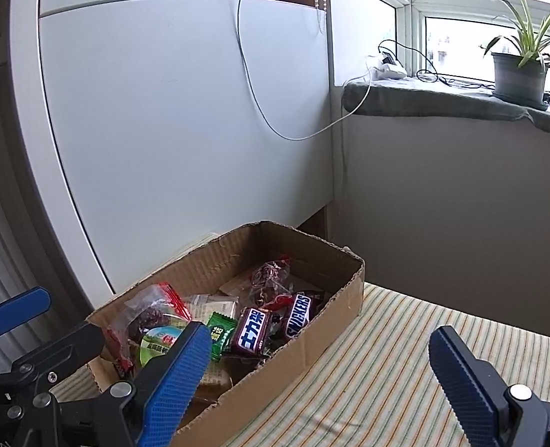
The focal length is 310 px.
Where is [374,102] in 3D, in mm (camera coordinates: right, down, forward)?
(226, -289, 660)

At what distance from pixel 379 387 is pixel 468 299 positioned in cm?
62.8

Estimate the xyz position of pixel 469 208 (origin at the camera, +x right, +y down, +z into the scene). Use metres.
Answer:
(0.441, -0.042, 0.603)

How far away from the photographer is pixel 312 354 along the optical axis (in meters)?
0.255

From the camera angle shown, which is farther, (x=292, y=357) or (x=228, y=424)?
(x=292, y=357)

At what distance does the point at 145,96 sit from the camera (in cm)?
37.4

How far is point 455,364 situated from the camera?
7.2 centimetres

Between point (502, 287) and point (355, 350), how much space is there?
60.0 cm

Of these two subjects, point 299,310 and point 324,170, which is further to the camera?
point 324,170

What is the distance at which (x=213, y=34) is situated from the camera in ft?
1.388

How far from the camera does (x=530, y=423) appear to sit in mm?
40

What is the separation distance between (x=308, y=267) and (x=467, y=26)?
4.412ft

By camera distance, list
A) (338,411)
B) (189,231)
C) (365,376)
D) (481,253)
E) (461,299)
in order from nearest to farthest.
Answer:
(338,411)
(365,376)
(189,231)
(481,253)
(461,299)

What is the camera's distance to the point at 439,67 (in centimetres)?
112.0

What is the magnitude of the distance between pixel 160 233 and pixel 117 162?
0.133m

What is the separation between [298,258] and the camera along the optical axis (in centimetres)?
36.8

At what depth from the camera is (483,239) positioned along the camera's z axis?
0.606 metres

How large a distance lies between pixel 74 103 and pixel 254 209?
1.303 ft

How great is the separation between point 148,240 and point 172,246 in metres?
0.049

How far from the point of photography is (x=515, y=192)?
51.2 centimetres

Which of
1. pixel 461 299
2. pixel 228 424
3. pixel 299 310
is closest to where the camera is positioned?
pixel 228 424

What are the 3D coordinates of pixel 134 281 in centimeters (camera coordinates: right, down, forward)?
(-21.5, 8.3, 42.6)
